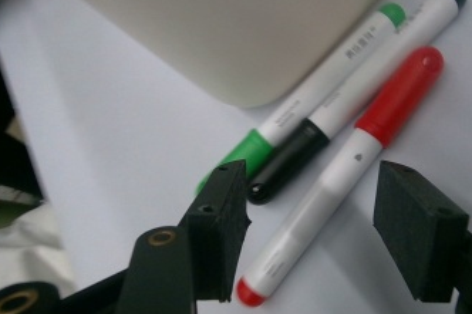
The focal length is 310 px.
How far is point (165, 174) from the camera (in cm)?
18.8
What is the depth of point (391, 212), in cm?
9.0
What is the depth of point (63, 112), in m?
0.247
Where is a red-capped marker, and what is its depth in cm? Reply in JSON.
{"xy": [410, 83], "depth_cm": 13.2}
